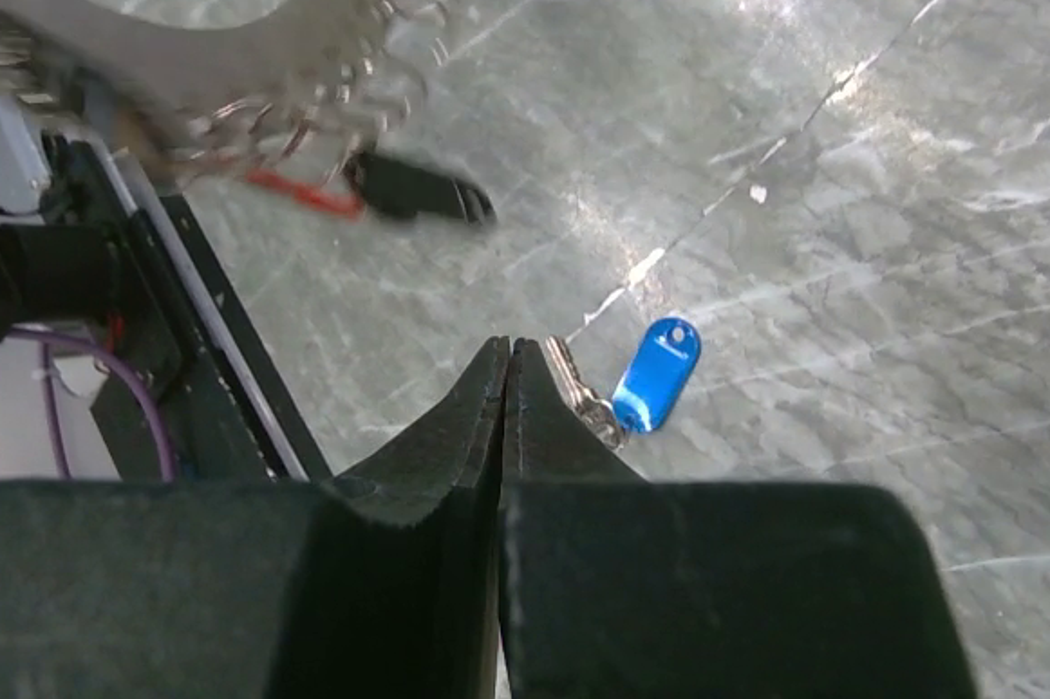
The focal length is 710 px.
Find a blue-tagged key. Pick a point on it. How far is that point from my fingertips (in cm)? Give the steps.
Where the fingertips would meet: at (510, 354), depth ≈ 14.9 cm
Blue-tagged key: at (664, 360), depth ≈ 27.7 cm
Ahead = object depth − fingertip depth = 27.7 − 14.9 = 12.8 cm
Right of the fingertips ≈ 5.5 cm
Down from the fingertips ≈ 1.8 cm
Total distance = √(ahead² + right² + down²) = √(12.8² + 5.5² + 1.8²) = 14.0 cm
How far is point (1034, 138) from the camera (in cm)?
21.9
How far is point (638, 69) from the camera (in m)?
0.287
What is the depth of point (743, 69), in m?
0.265
